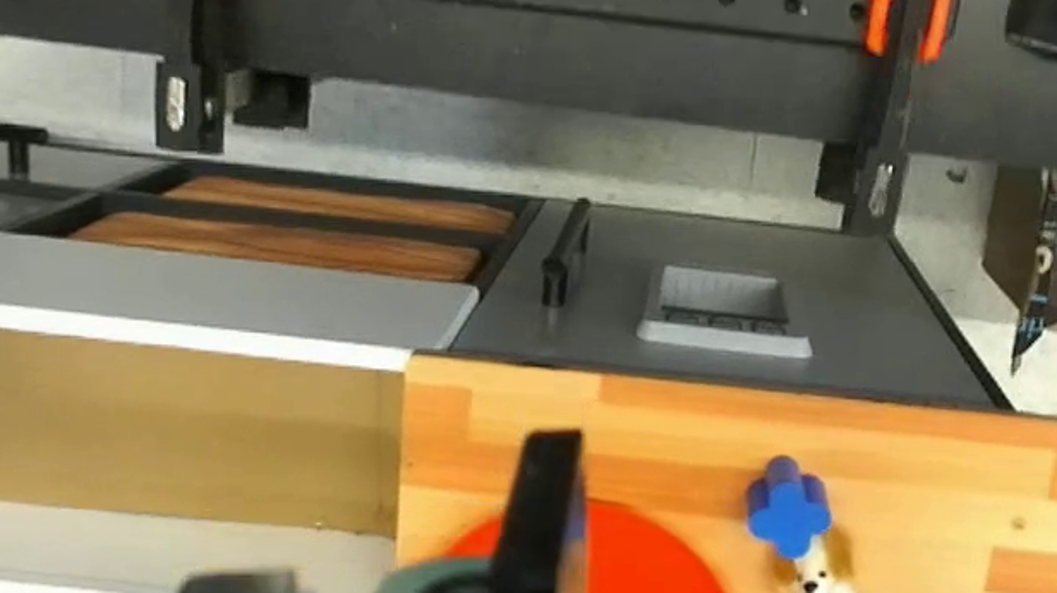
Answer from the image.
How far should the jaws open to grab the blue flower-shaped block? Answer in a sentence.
The blue flower-shaped block is roughly 45 mm across.
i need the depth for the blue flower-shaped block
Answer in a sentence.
The blue flower-shaped block has a depth from the camera of 653 mm.
